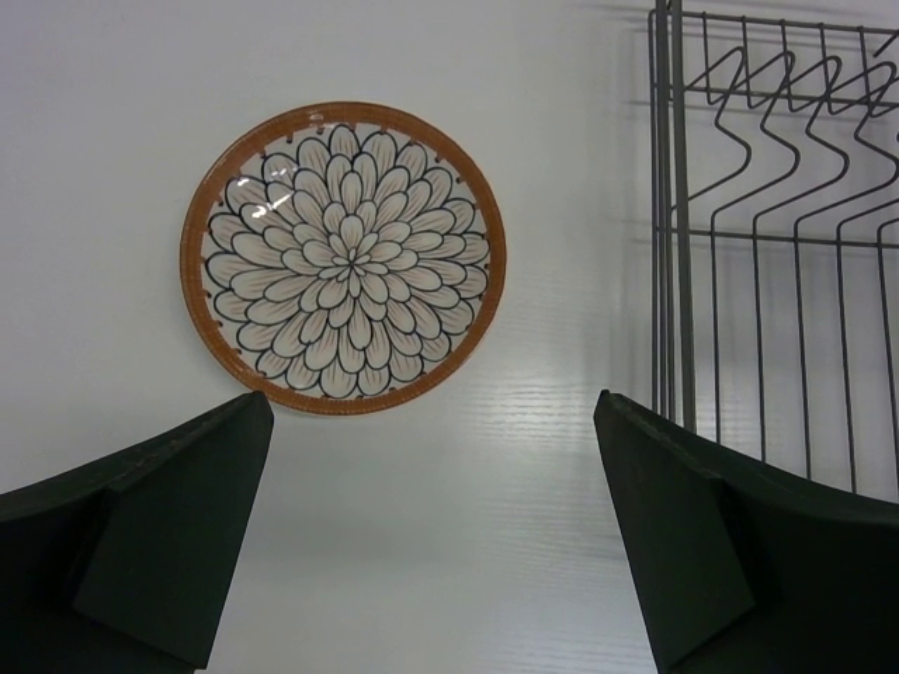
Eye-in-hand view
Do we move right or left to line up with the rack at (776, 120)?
right

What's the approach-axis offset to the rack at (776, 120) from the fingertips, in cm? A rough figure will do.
31 centimetres

